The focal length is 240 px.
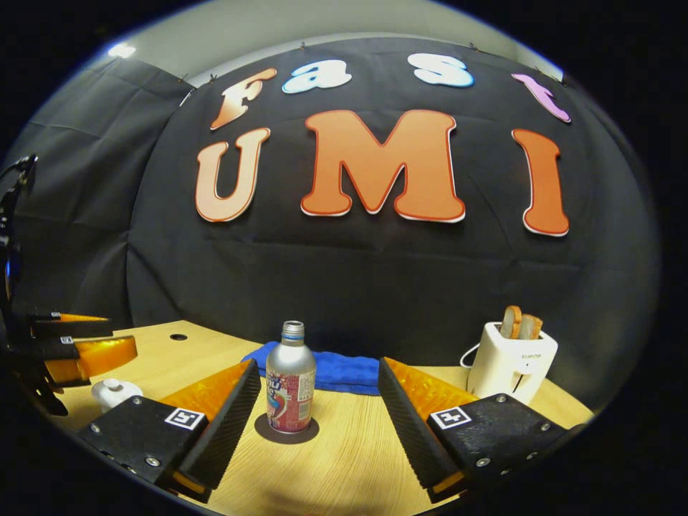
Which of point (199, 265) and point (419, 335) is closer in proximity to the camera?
point (419, 335)

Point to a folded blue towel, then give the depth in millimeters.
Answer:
[333,371], 424 millimeters

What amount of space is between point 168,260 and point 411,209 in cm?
77.9

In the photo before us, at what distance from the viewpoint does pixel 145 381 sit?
0.814 ft

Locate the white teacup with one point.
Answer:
(115, 393)

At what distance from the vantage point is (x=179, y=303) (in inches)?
24.84

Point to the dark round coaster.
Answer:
(287, 438)

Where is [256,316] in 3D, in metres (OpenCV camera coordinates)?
(-0.232, 0.177, 0.566)

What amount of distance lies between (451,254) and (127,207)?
1.179m

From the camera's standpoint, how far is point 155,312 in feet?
2.095

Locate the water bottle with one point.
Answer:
(291,387)

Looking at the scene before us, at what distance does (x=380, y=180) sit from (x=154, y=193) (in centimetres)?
88.1

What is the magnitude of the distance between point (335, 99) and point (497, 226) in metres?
0.561

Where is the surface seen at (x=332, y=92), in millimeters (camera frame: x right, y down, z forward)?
(-13, -560, 521)

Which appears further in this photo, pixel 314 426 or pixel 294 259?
pixel 294 259

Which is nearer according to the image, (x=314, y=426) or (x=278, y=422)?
(x=278, y=422)

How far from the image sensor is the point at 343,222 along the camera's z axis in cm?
49.3

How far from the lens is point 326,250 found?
0.508 meters

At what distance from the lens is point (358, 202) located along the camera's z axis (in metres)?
0.481

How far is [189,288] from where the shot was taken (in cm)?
61.9

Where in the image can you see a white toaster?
(509, 369)

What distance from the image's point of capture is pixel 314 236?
51.3 cm
